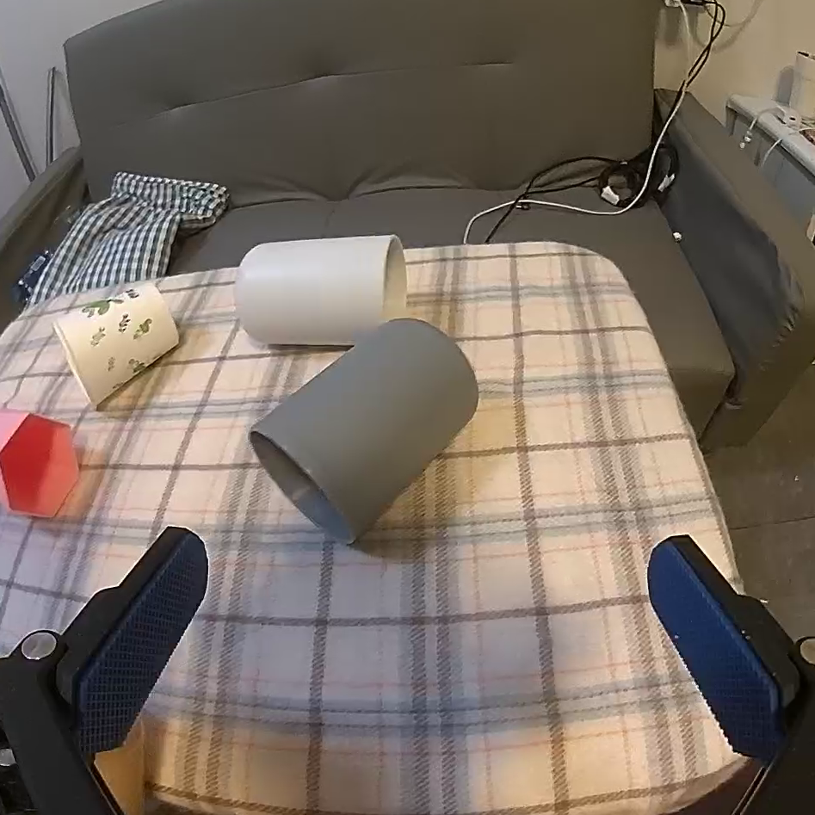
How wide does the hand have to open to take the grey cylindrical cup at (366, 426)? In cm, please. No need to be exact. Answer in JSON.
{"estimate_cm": 7}

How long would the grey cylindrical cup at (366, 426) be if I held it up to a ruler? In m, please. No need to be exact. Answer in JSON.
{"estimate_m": 0.12}

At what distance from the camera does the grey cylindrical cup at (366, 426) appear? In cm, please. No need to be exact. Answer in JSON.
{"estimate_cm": 23}

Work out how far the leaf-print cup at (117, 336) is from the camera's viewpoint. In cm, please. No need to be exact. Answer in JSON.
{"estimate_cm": 31}

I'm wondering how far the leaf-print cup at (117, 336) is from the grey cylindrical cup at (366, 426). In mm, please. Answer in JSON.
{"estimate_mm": 206}

